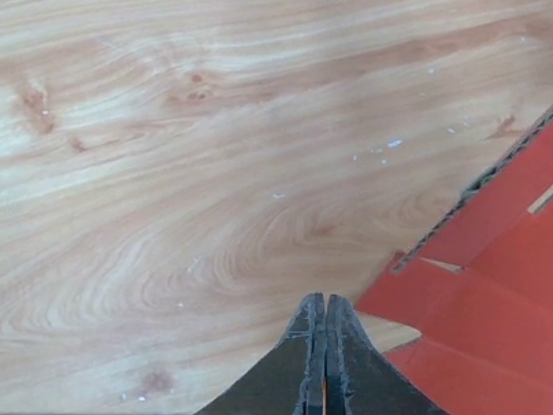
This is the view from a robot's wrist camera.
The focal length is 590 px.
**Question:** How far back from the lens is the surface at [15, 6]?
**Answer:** 36.2 centimeters or so.

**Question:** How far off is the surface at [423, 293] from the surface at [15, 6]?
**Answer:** About 31.4 centimeters, straight-line.

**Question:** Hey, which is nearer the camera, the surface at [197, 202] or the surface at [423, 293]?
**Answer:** The surface at [423, 293], by the look of it.

